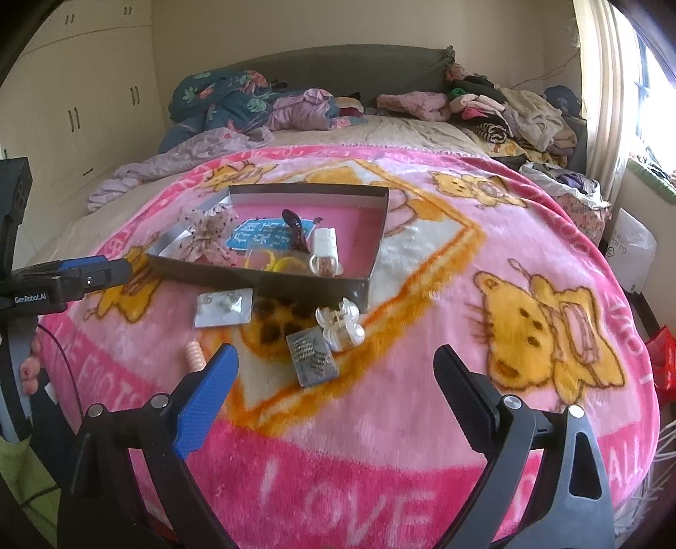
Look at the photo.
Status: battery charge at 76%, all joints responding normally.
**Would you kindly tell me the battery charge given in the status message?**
The battery charge is 76%.

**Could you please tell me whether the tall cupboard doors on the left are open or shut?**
They are shut.

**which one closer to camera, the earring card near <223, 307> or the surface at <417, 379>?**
the surface at <417, 379>

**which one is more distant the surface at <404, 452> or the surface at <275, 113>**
the surface at <275, 113>

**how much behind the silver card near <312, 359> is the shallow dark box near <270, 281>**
4.9 cm

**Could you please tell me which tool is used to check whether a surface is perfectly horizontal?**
A spirit level.

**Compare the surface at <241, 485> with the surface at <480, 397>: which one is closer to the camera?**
the surface at <480, 397>

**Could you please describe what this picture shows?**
A gripper's jaws are held over a bed with a pink bear-patterned blanket, where a shallow box of small items sits with a few more items beside it, and clothes are piled at the back.

